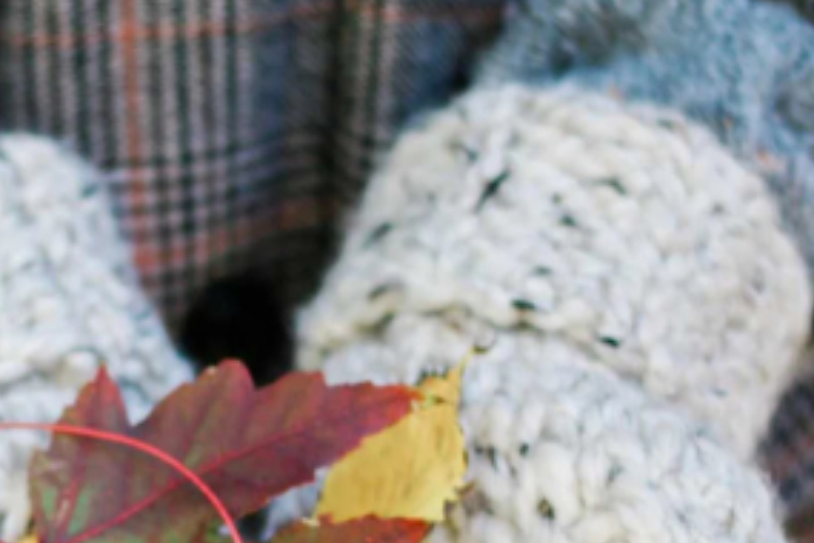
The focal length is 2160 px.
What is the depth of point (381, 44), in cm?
58.9
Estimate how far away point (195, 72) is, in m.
0.588
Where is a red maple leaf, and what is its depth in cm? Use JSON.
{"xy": [161, 501], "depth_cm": 46.2}
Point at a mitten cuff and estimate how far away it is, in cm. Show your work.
Location: (578, 252)
Endpoints: (361, 207), (806, 298)
Apparent size = √((806 − 361)² + (298 − 207)²) = 454 px
Real size ≈ 10.7 cm
Distance = focal length × real size ÷ apparent size = 2160 × 10.7 ÷ 454 = 50.9 cm
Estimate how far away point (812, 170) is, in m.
0.527
